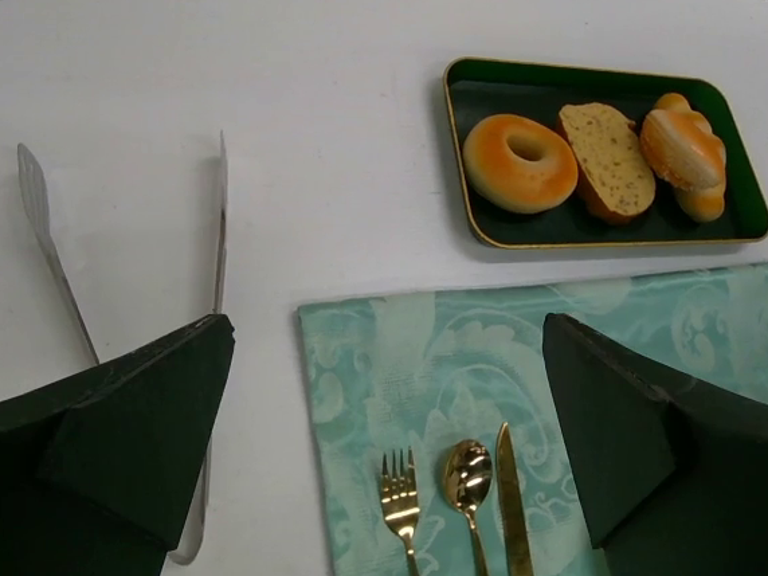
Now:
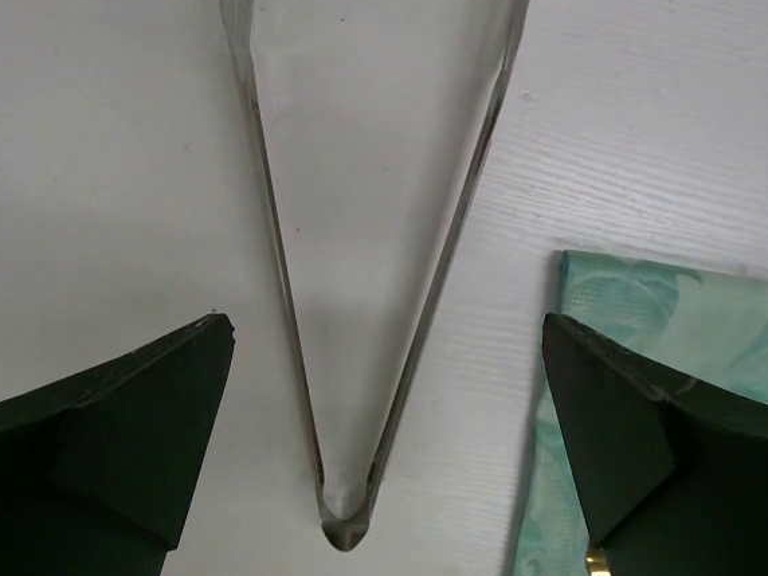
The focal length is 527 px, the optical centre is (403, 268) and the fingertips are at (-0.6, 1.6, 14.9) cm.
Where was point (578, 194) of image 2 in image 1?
[297, 272]
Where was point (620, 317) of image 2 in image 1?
[345, 337]
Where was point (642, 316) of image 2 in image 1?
[358, 333]
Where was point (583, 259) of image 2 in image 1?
[308, 307]
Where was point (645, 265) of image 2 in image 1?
[348, 300]
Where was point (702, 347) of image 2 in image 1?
[406, 342]
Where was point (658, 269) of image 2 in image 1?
[358, 301]
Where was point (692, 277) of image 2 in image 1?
[379, 300]
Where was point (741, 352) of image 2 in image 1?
[429, 338]
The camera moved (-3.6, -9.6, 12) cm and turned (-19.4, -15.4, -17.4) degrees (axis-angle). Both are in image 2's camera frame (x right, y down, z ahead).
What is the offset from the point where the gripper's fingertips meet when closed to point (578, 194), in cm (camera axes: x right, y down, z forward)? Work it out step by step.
Same point in image 1: (297, 272)
Lens distortion: small
Without the rotation = (297, 272) rotated by (19.4, 15.4, 17.4) degrees = (469, 78)
Shift in y = 78 - 194 = -116 px
Pixels from centre = 78 - 268 = -190 px
Depth = (focal length * move down - pixels from centre * move ahead) / shift = (527 * (-9.6) - (-190) * 12) / (-116) = (-5059.2 - (-2280)) / (-116) = -2779.2 / (-116) = 24.0 cm
Right of the camera = (x - centre x) * depth / focal length = (578 - 403) * 24.0 / 527 = 8.0 cm
Down from the camera = (y - centre y) * depth / focal length = (194 - 268) * 24.0 / 527 = -3.4 cm
Offset = (right, down, depth) - fingertips = (8.0, -3.4, 24.0) - (-0.6, 1.6, 14.9) = (8.6, -5.0, 9.1) cm
Would the fingertips close on that exact spot? no
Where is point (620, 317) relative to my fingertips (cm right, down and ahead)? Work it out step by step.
Same point in image 1: (345, 337)
Lens distortion: small
Without the rotation = (345, 337) rotated by (19.4, 15.4, 17.4) degrees = (496, 159)
Shift in y = 159 - 317 = -158 px
Pixels from centre = 159 - 268 = -109 px
Depth = (focal length * move down - pixels from centre * move ahead) / shift = (527 * (-9.6) - (-109) * 12) / (-158) = (-5059.2 - (-1308)) / (-158) = -3751.2 / (-158) = 23.7 cm
Right of the camera = (x - centre x) * depth / focal length = (620 - 403) * 23.7 / 527 = 9.8 cm
Down from the camera = (y - centre y) * depth / focal length = (317 - 268) * 23.7 / 527 = 2.2 cm
Offset = (right, down, depth) - fingertips = (9.8, 2.2, 23.7) - (-0.6, 1.6, 14.9) = (10.4, 0.6, 8.8) cm
Would the fingertips close on that exact spot? no
